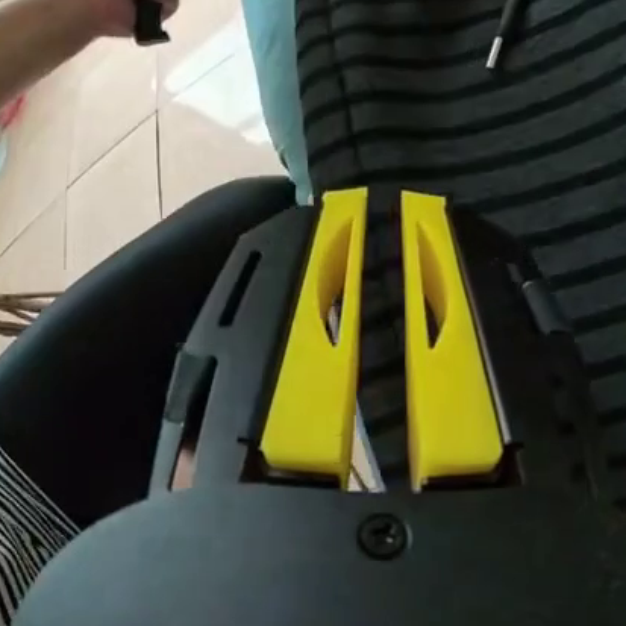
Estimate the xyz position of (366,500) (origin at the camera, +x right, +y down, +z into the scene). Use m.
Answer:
(0.006, 0.025, 0.055)

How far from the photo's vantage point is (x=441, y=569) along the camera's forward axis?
4.8 centimetres

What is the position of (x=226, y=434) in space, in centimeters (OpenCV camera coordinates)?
(-1.4, 2.0, 7.0)

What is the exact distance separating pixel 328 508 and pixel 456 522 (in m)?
0.017

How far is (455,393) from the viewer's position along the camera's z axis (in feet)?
0.232

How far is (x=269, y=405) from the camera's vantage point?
0.073 metres

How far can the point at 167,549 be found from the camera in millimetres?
53

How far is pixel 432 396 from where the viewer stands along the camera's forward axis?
0.071m

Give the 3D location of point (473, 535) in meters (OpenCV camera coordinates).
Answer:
(0.019, 0.030, 0.050)

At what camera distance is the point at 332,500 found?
2.20 inches

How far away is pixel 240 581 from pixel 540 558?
0.037m

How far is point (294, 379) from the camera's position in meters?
0.076

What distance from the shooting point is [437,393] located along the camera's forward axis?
7.1cm

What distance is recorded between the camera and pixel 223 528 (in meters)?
0.055

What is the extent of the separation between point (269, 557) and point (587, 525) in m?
0.041
